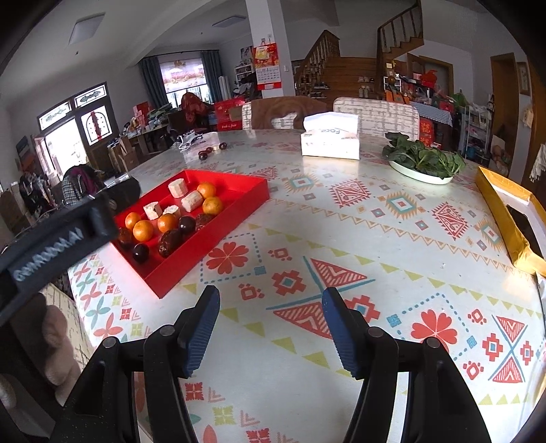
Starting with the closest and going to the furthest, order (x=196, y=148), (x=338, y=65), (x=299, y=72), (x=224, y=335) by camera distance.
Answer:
1. (x=224, y=335)
2. (x=196, y=148)
3. (x=299, y=72)
4. (x=338, y=65)

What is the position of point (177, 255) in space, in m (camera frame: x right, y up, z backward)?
(-0.105, -0.023, -0.223)

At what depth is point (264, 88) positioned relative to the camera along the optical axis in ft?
7.525

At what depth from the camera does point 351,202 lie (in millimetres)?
309

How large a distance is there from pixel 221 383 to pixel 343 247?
0.644 ft

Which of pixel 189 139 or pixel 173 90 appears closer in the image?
pixel 189 139

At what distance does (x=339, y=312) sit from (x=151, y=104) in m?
6.173

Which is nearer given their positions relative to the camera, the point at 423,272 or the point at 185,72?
the point at 423,272

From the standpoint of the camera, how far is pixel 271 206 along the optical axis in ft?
1.080

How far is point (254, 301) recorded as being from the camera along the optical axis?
0.660 ft

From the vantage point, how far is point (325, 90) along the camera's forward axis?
308.1 centimetres

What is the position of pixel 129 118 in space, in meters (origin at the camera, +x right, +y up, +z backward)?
(-3.453, 2.887, -3.686)

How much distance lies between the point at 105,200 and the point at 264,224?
0.241 metres

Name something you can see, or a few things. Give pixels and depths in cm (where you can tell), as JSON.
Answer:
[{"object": "white tissue box", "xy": [330, 140], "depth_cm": 43.2}, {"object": "yellow box", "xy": [505, 212]}, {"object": "table", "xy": [374, 238], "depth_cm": 24.1}, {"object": "red wall calendar", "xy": [267, 66], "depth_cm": 204.7}]

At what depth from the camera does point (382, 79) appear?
6.228 feet

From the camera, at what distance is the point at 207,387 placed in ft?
0.445

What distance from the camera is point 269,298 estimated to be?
20.2cm

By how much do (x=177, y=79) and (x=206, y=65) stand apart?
1192 millimetres
